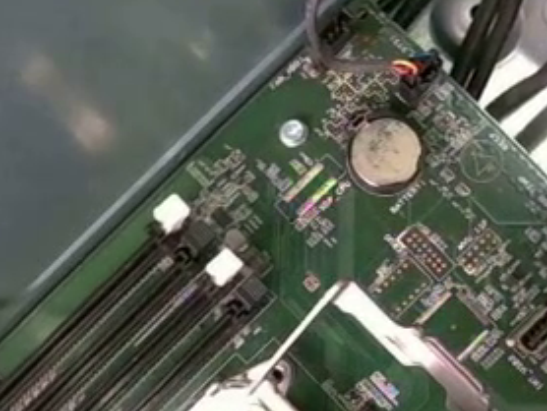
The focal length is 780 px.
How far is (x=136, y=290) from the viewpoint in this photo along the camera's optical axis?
228mm

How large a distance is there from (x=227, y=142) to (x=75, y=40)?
84 mm

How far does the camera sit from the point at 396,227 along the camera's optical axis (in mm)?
222

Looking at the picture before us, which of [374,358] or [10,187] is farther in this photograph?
[374,358]

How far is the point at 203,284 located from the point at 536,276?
9.4 centimetres

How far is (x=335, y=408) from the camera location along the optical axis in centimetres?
21.5

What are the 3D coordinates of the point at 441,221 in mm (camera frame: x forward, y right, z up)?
(221, 48, -4)

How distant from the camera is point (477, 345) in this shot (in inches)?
8.40

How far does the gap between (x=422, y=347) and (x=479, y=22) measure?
0.100 metres

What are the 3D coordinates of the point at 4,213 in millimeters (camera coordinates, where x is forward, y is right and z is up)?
(184, -60, -2)

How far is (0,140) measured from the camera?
0.526 ft

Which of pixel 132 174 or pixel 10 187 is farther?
pixel 132 174

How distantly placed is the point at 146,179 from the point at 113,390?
6.1 centimetres

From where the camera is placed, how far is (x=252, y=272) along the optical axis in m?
0.220

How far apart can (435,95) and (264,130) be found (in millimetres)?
51

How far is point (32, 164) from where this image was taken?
17.7 cm

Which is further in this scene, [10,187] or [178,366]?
[178,366]

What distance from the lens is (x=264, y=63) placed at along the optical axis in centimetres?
22.8

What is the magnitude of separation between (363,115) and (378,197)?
0.024 metres

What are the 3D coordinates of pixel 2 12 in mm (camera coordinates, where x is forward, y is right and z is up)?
(132, -42, 30)

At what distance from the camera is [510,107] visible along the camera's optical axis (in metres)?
0.236
